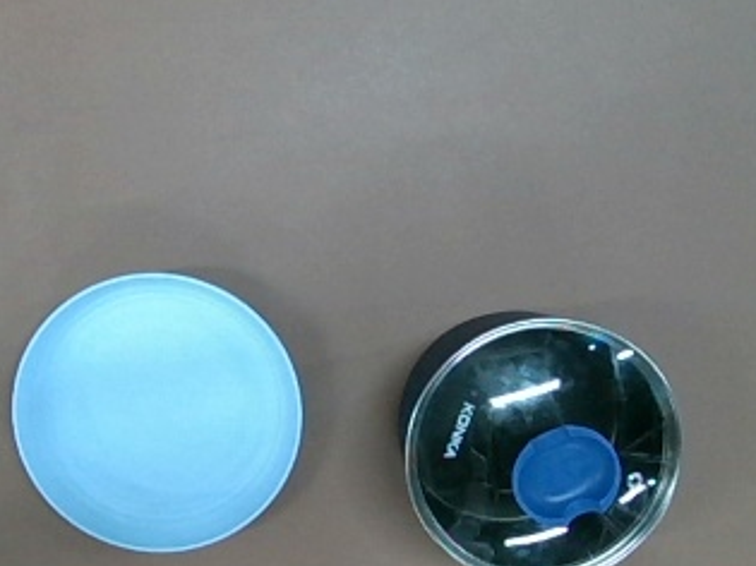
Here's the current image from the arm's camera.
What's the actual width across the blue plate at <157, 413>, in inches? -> 8.0
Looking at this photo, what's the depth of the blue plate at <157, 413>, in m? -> 0.656
